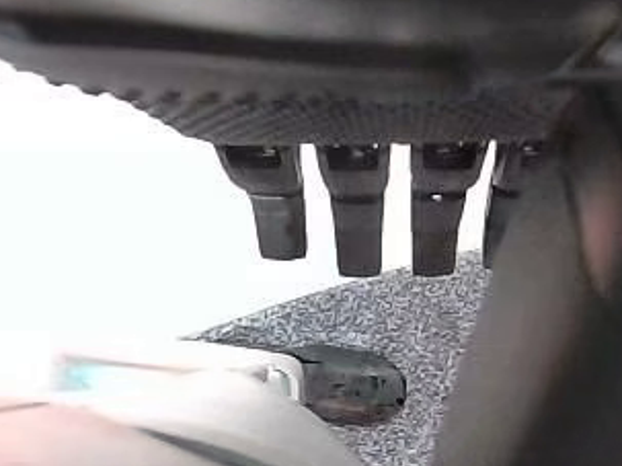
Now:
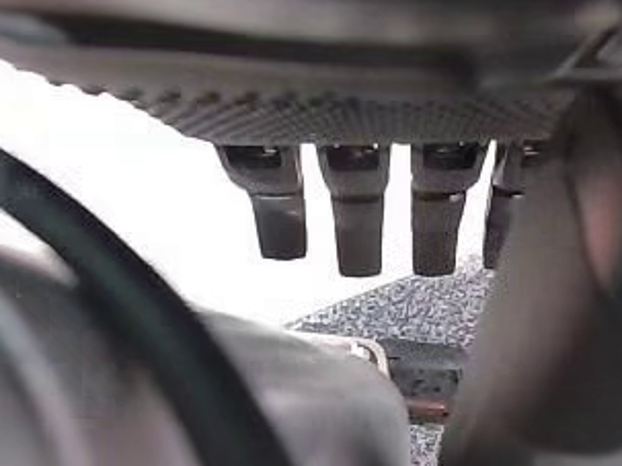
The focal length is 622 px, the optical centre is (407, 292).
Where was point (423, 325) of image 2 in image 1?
[356, 336]
